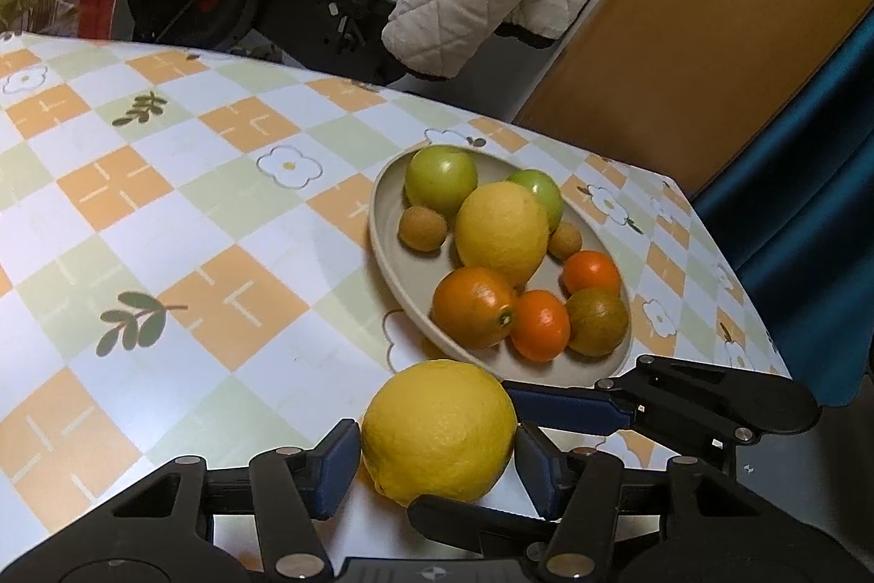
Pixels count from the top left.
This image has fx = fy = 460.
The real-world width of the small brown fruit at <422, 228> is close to 29 millimetres.
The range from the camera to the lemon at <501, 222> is 247 millimetres.
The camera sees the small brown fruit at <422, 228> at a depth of 265 millimetres.
